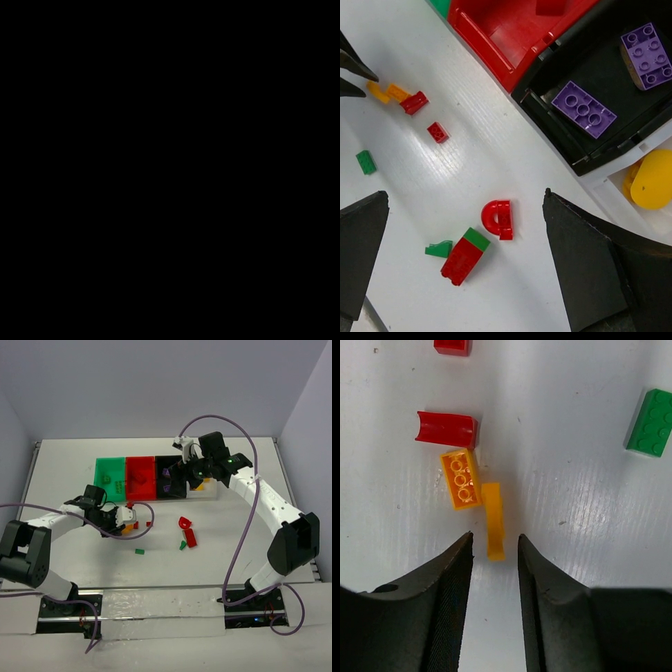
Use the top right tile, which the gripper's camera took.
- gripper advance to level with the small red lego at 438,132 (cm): 17.8
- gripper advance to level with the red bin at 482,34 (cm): 21.9
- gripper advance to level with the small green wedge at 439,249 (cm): 6.0
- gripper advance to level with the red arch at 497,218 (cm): 8.0
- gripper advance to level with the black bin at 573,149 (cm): 11.3
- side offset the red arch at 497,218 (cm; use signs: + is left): -3.3
